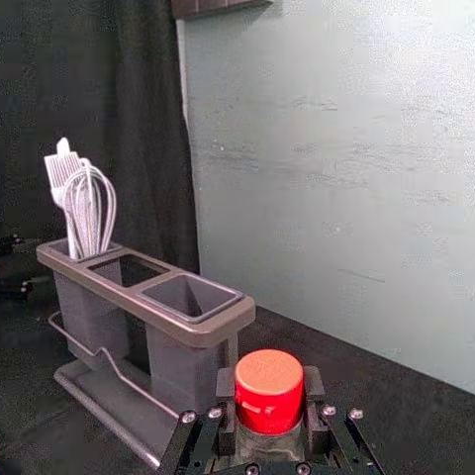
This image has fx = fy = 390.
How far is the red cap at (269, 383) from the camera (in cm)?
13.4
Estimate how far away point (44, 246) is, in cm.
38.1
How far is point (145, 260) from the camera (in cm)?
35.6
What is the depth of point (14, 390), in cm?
42.4
